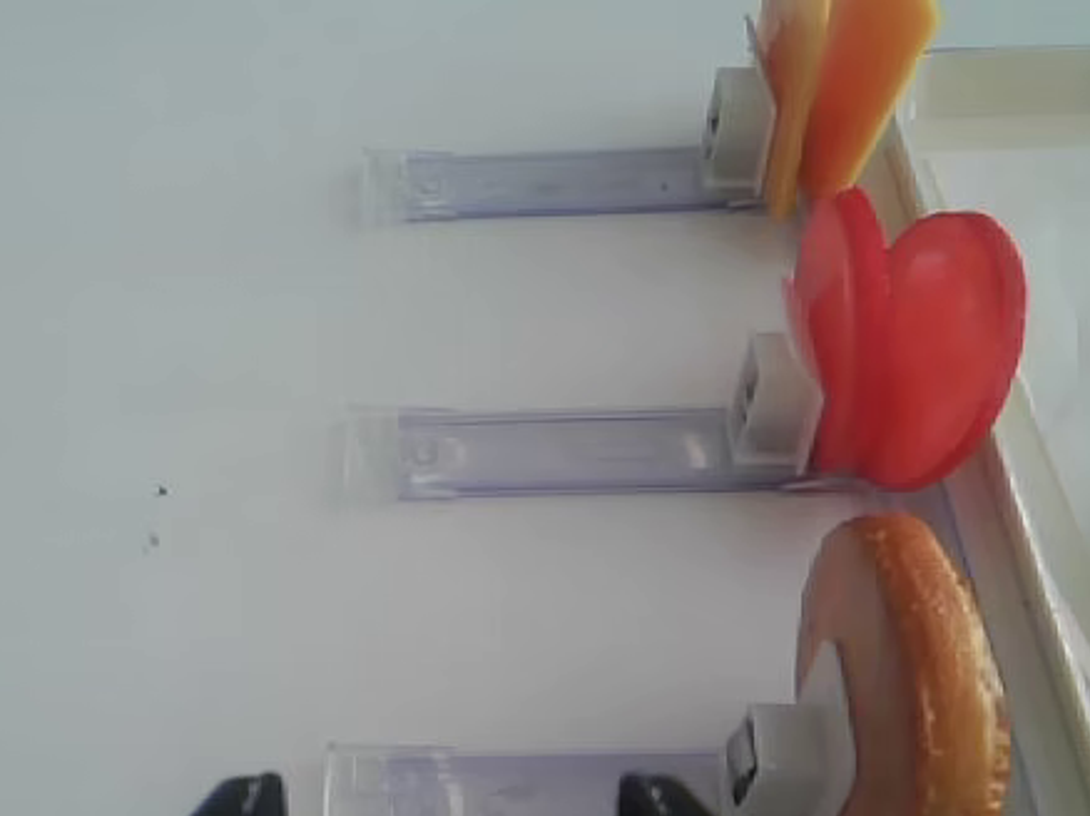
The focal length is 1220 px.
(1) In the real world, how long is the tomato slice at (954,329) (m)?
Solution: Probably 0.075 metres.
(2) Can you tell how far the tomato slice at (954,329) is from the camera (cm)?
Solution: About 33.4 centimetres from the camera.
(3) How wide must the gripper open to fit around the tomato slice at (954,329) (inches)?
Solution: Probably around 1.3 inches.
